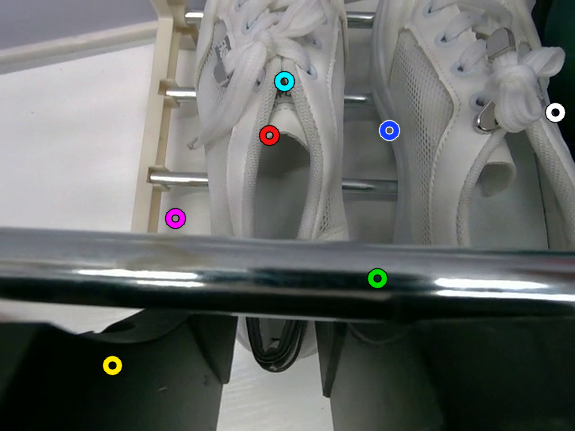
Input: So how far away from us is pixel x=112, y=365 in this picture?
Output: 4.7 centimetres
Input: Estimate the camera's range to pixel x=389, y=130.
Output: 19.7 centimetres
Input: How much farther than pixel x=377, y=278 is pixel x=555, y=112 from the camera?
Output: 13.7 centimetres
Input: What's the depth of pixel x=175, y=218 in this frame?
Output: 23.7 centimetres
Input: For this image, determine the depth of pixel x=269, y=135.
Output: 13.3 centimetres
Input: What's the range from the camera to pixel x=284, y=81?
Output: 13.4 centimetres
